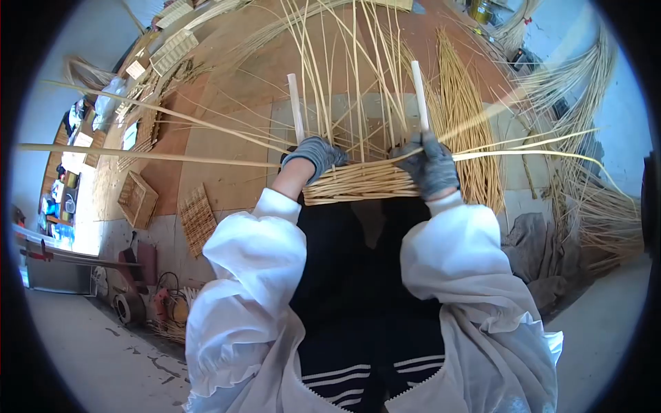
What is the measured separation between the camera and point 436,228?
0.911 feet

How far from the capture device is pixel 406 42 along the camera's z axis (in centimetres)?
120.2

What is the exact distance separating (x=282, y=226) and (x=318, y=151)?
0.421ft

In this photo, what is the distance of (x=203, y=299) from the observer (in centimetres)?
21.3

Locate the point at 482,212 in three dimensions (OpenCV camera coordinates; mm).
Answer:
(207, 12, 246)

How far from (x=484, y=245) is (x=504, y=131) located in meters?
1.252

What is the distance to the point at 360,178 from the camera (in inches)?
15.05

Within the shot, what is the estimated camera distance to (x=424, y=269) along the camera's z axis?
11.91 inches

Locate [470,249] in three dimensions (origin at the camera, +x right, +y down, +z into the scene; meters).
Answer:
(0.190, 0.064, 0.250)

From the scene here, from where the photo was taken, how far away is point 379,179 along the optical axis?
0.378 metres

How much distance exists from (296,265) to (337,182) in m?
0.174

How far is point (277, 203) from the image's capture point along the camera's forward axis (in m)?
0.274

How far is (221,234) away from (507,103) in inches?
69.90

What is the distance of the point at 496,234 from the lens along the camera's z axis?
0.884ft

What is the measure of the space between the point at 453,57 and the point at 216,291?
1.808m

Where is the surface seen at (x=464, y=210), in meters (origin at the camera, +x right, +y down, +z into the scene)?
(0.172, 0.009, 0.246)

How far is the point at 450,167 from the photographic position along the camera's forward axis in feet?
0.925

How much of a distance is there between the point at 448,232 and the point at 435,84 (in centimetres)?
121.8
